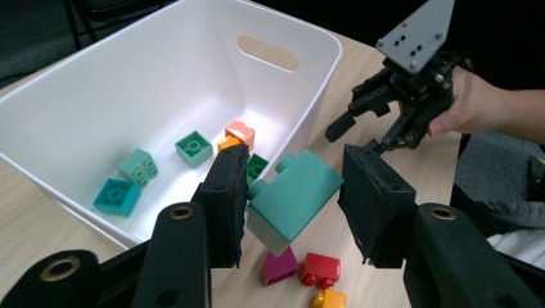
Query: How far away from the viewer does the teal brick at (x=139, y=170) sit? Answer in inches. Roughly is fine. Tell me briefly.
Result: About 12 inches from the camera.
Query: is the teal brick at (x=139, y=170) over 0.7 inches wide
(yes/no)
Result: Yes.
